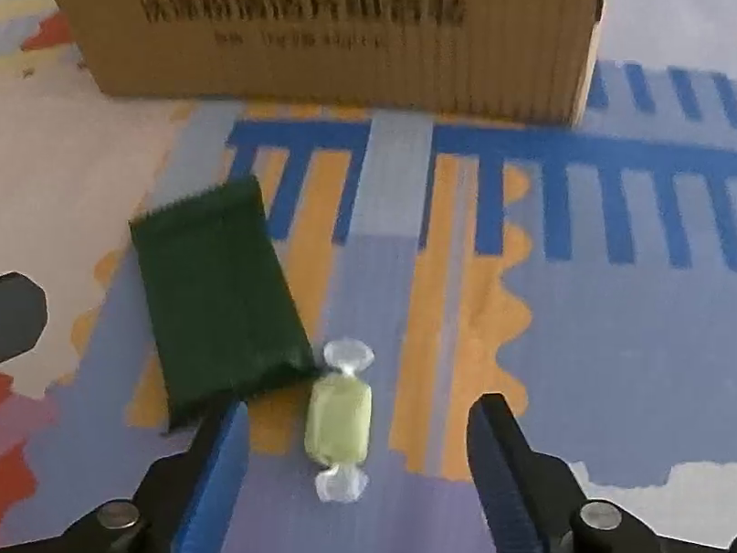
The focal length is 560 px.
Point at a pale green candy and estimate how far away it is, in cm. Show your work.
Pixel: (337, 432)
Opposite edges: (307, 416), (370, 422)
Size in the image = √((370 - 307)² + (422 - 416)²) = 63 px
Physical size ≈ 1.7 cm
Depth = focal length × physical size / size in the image = 560 × 1.7 / 63 = 15.1 cm
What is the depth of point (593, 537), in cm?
7.1
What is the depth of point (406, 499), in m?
0.14
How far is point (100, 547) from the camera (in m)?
0.07
